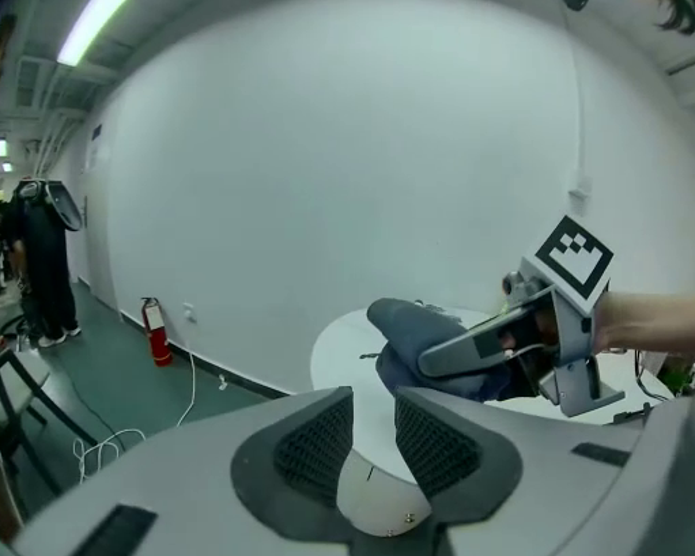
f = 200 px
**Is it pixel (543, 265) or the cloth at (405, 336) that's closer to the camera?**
Pixel (543, 265)

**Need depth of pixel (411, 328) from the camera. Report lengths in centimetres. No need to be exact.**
Roughly 19cm

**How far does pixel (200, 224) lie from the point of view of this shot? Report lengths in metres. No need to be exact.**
Roughly 0.95m

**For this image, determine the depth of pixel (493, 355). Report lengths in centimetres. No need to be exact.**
Roughly 13cm

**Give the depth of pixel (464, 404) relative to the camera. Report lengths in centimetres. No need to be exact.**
Roughly 8cm

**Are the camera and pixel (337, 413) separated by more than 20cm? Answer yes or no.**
No

